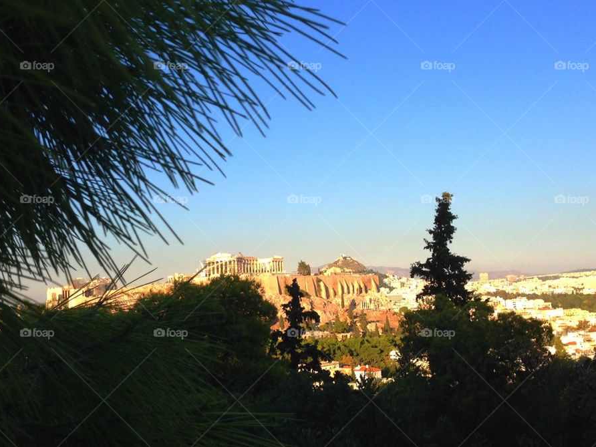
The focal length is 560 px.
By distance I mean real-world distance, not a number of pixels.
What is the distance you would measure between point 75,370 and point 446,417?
449 inches

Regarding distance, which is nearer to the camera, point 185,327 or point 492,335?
point 185,327

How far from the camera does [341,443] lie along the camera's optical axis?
878cm

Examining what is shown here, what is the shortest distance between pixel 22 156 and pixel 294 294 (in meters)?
18.5

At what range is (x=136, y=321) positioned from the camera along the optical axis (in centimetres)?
145

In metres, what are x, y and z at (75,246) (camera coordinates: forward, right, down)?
(1.11, -0.44, 0.05)

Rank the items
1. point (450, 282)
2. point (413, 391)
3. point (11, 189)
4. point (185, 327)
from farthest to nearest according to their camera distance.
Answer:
point (450, 282), point (413, 391), point (185, 327), point (11, 189)

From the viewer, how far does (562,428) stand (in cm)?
1196

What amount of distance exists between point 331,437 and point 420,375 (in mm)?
7111

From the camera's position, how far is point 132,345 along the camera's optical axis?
1.42 meters

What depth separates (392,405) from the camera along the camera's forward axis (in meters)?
10.4

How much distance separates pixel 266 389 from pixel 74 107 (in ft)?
46.9

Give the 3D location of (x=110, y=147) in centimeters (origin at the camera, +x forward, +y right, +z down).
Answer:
(105, -35, -14)

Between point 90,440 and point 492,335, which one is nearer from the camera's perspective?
point 90,440

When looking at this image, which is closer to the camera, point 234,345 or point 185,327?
point 185,327

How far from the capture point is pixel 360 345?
4049cm

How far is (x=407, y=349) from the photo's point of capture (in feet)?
58.7

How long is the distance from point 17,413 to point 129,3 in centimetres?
103

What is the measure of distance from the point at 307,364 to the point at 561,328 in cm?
2344

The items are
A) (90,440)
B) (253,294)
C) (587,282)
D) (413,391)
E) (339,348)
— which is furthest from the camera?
(587,282)

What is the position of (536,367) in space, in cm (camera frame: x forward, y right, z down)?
(1364, 575, 349)

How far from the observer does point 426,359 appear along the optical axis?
653 inches

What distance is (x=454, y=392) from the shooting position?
1508 centimetres
